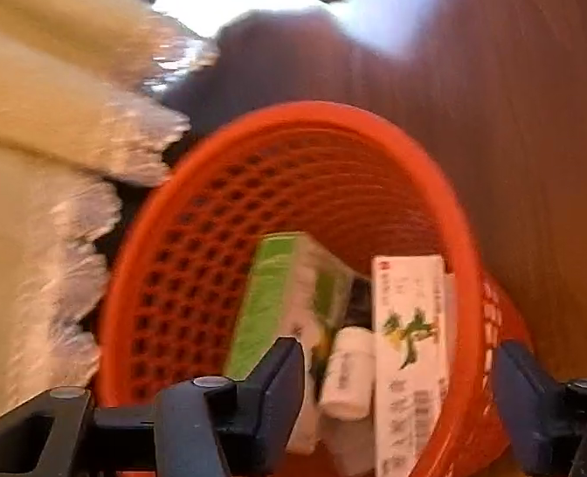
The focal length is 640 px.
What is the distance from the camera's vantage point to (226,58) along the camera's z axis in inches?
27.07

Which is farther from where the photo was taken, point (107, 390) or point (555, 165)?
point (555, 165)

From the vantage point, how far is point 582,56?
46.1 centimetres

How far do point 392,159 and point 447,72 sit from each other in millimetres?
263

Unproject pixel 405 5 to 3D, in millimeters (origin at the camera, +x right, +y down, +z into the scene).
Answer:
(100, -215, 576)

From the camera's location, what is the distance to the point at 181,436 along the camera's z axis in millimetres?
84

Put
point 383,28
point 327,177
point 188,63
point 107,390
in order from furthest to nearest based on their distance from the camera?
1. point 383,28
2. point 188,63
3. point 327,177
4. point 107,390

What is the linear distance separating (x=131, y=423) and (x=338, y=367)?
1.012 ft

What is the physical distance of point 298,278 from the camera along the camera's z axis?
41.1 centimetres

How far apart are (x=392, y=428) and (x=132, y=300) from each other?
0.17 meters

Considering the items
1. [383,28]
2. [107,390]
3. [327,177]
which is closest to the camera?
[107,390]

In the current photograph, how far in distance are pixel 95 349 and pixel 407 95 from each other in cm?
32.6

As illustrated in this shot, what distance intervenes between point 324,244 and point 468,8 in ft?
0.87

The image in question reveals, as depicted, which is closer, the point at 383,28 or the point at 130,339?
the point at 130,339

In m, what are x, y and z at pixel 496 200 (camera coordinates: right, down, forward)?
(0.150, -0.028, 0.471)

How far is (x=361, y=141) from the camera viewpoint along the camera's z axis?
0.34 metres

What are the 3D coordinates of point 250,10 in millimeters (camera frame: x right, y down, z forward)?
(-52, -249, 696)

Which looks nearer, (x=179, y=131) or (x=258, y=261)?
(x=258, y=261)

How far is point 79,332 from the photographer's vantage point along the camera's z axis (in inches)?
17.96

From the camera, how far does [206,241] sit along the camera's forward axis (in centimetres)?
40.7

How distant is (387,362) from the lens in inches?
14.85

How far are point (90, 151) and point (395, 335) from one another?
25.5cm

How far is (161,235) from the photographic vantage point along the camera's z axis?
38.7 centimetres
